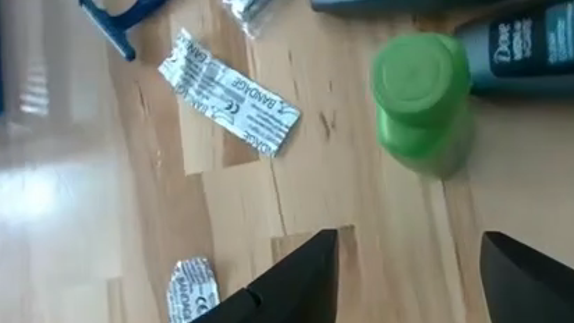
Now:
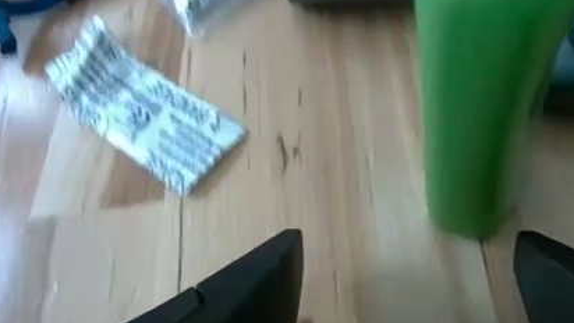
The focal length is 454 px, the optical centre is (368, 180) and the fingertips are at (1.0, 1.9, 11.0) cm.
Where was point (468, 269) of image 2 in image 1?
[435, 196]
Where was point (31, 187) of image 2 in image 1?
[179, 153]
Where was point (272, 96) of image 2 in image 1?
[313, 85]
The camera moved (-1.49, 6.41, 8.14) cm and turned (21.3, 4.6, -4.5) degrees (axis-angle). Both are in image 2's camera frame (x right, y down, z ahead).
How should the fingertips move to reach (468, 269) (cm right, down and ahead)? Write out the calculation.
Same point in image 1: (435, 196)
Lens distortion: small
Corrected for the turn = (435, 196) rotated by (-21.3, -4.6, 4.5) degrees = (393, 379)
Parallax in y = 379 - 269 = 110 px
Pixels from centre = 379 - 180 = 199 px
Depth = (focal length * move down - pixels from centre * move ahead) / parallax = (454 * 6.41 - 199 * 8.14) / 110 = (2910.14 - 1619.86) / 110 = 1290.28 / 110 = 11.7 cm
Right of the camera = (x - centre x) * depth / focal length = (468 - 368) * 11.7 / 454 = 2.6 cm
Down from the camera = (y - centre y) * depth / focal length = (269 - 180) * 11.7 / 454 = 2.3 cm
From the fingertips = (right, down, depth) - fingertips = (2.6, 2.3, 11.7) - (1.0, 1.9, 11.0) = (1.6, 0.4, 0.7) cm
Would closing now pinch that exact spot? maybe
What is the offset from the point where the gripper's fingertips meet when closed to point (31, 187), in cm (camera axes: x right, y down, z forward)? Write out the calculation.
Same point in image 1: (179, 153)
Lens distortion: small
Corrected for the turn = (179, 153) rotated by (-21.3, -4.6, 4.5) degrees = (121, 311)
Parallax in y = 311 - 187 = 124 px
Pixels from centre = 311 - 180 = 131 px
Depth = (focal length * move down - pixels from centre * move ahead) / parallax = (454 * 6.41 - 131 * 8.14) / 124 = (2910.14 - 1066.34) / 124 = 1843.8 / 124 = 14.9 cm
Right of the camera = (x - centre x) * depth / focal length = (31 - 368) * 14.9 / 454 = -11.1 cm
Down from the camera = (y - centre y) * depth / focal length = (187 - 180) * 14.9 / 454 = 0.2 cm
From the fingertips = (right, down, depth) - fingertips = (-11.1, 0.2, 14.9) - (1.0, 1.9, 11.0) = (-12.1, -1.7, 3.9) cm
Would closing now pinch that exact spot? no
